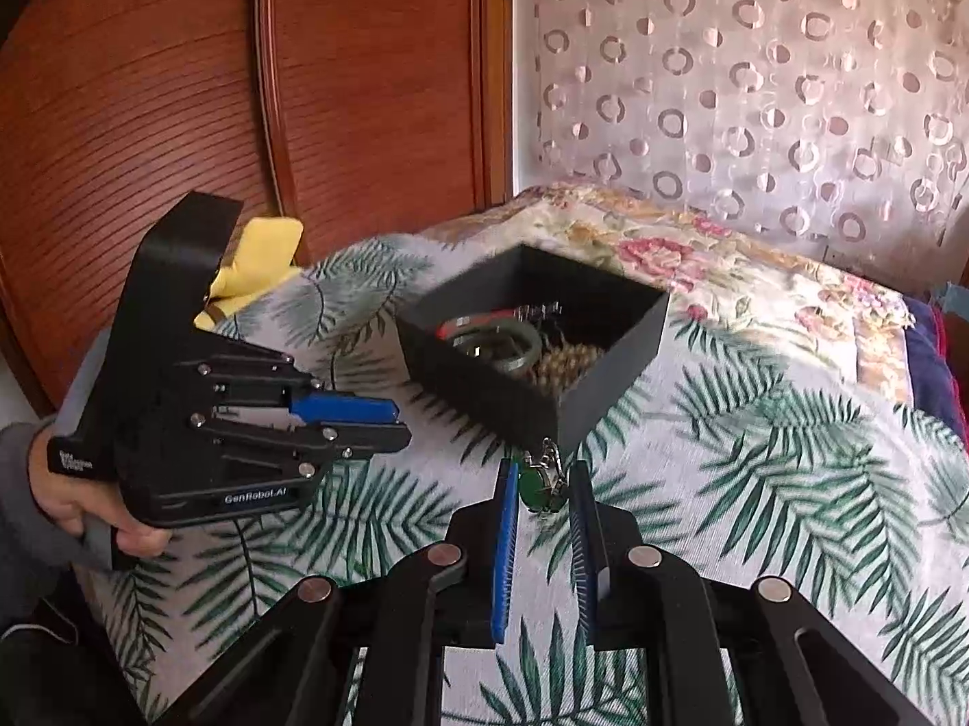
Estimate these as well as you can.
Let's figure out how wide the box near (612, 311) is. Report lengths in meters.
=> About 0.152 m.
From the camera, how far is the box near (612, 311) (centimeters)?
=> About 29.2 cm.
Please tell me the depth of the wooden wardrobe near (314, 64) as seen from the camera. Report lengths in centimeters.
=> About 65.7 cm.
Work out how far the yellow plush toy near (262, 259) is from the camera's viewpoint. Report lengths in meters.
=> About 0.561 m.
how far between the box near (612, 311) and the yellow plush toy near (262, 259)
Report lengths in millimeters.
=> About 591 mm.
